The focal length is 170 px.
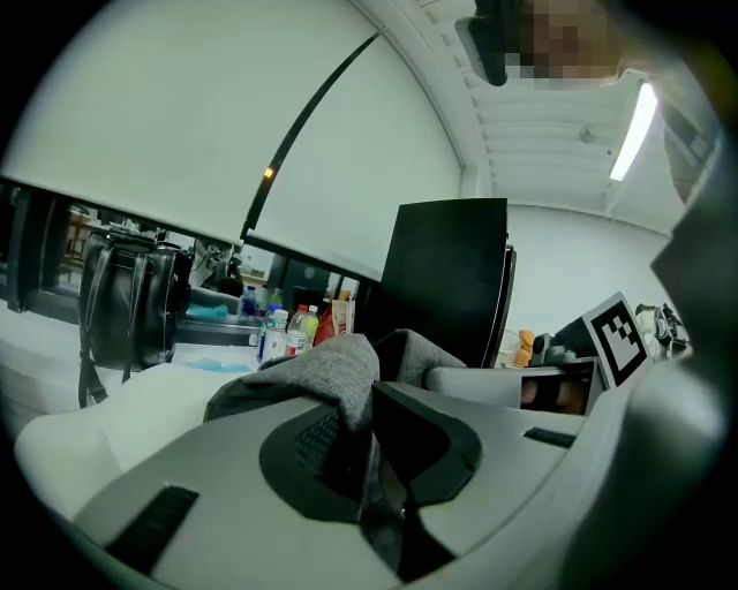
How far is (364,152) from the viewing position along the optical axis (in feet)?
2.247

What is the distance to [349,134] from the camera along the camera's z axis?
23.66 inches

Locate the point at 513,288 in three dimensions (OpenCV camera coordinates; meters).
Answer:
(2.078, -0.105, 2.094)

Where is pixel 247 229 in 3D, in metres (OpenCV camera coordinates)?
(-0.366, -0.198, 0.441)

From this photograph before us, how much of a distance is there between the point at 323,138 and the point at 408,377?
0.812 m

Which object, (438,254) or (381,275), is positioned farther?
(381,275)

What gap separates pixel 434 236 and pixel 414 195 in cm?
77.5

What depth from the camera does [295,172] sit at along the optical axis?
0.498m

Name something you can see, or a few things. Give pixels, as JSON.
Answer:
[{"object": "black bag", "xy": [126, 305]}]

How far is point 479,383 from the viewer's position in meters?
0.109

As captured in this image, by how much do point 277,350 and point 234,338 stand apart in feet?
0.766

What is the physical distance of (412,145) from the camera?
93.5 centimetres

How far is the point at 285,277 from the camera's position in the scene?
3.512ft

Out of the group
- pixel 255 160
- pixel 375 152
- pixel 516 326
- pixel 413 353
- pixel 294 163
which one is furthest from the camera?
pixel 516 326

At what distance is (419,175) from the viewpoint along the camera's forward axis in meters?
1.056

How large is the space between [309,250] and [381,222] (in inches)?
17.27

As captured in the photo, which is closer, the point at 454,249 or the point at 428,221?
the point at 454,249

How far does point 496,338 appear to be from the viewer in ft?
2.005
